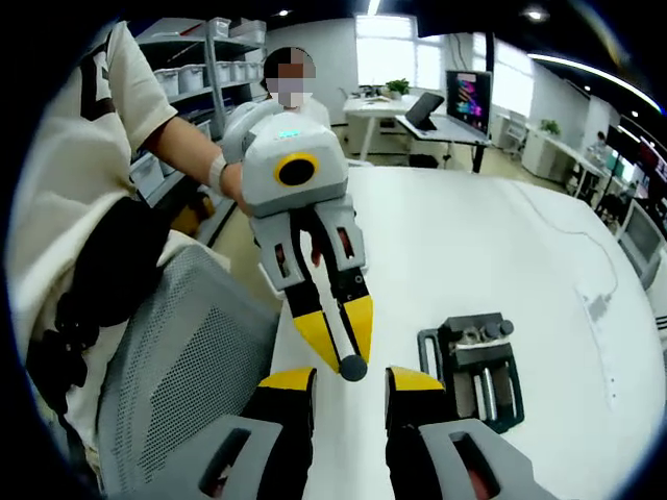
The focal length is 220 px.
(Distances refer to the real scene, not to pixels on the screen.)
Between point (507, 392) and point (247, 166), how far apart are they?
326 mm

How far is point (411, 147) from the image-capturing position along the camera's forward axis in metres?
2.611

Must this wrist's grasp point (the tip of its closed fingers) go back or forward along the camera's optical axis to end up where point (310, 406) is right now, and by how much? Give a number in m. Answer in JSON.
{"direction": "back", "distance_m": 0.052}

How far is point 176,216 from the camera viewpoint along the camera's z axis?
1139 millimetres

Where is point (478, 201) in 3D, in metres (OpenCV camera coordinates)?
(0.336, -0.160, 0.467)

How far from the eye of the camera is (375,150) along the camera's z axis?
2.711 meters

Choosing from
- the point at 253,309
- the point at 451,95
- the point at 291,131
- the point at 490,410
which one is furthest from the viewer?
the point at 451,95

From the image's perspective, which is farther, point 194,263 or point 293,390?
point 194,263

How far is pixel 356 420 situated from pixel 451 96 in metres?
1.049

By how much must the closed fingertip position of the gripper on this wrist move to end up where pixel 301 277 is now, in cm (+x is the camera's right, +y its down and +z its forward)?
(-3.4, -5.3, 2.4)

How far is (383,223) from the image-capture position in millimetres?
417

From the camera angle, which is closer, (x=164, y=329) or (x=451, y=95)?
(x=164, y=329)

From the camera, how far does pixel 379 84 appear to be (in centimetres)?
303.9

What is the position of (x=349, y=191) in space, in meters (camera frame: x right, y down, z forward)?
(0.011, -0.176, 0.506)

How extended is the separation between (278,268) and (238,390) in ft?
0.622

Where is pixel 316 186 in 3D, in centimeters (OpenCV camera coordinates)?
(-2.0, -5.3, 14.3)

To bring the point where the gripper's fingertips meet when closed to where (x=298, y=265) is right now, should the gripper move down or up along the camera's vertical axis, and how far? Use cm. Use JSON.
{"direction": "up", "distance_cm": 6.2}

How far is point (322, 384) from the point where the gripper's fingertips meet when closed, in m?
0.133

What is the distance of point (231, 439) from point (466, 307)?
1.039 ft

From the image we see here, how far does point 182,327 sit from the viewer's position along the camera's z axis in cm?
18.4

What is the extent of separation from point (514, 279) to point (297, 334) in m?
0.367

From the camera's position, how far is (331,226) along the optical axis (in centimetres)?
16.2

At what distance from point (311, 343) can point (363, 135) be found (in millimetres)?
2951

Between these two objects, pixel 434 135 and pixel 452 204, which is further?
pixel 434 135

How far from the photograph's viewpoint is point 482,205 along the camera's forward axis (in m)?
0.455

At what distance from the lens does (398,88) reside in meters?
2.149

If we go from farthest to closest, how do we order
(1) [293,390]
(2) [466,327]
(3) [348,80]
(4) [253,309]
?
(3) [348,80], (4) [253,309], (2) [466,327], (1) [293,390]
